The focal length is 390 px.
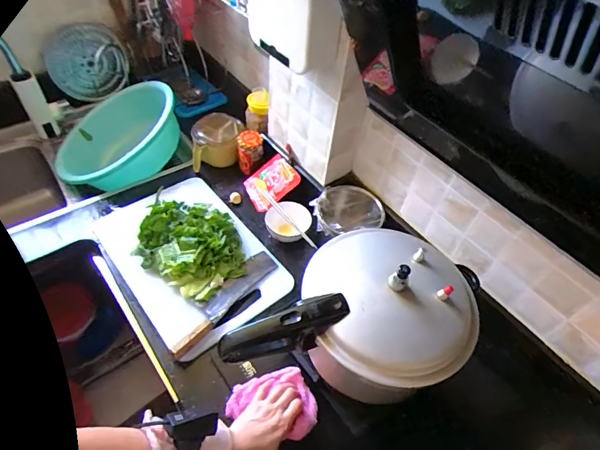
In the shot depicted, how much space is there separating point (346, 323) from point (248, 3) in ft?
2.14

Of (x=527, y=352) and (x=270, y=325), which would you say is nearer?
(x=270, y=325)

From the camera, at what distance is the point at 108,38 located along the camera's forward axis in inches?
44.87

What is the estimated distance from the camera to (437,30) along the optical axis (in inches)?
38.12

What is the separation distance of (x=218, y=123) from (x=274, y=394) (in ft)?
2.40

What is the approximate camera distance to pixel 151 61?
3.994ft

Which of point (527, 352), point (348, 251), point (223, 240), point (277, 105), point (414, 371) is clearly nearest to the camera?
point (414, 371)

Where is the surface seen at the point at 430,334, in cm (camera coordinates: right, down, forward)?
(18.4, 15.3, 55.2)

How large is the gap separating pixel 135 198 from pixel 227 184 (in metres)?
0.24

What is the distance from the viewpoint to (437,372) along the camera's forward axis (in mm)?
534

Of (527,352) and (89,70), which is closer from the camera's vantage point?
(527,352)

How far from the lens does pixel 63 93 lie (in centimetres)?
114.5

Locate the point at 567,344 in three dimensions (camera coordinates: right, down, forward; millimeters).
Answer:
(475, 212, 697)

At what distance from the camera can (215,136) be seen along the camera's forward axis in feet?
3.65

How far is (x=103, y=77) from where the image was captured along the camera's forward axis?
3.851ft

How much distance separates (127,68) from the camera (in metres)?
1.25

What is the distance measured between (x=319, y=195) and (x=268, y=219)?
0.14 metres

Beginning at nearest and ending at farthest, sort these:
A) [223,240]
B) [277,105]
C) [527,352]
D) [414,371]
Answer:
[414,371]
[527,352]
[223,240]
[277,105]

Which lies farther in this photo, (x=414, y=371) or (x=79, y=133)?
(x=79, y=133)

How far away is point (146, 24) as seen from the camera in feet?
3.42

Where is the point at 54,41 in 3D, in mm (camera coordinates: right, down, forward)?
(-653, -487, 1042)

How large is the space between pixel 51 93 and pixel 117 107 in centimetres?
17.9

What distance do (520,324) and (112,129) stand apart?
1.17 m
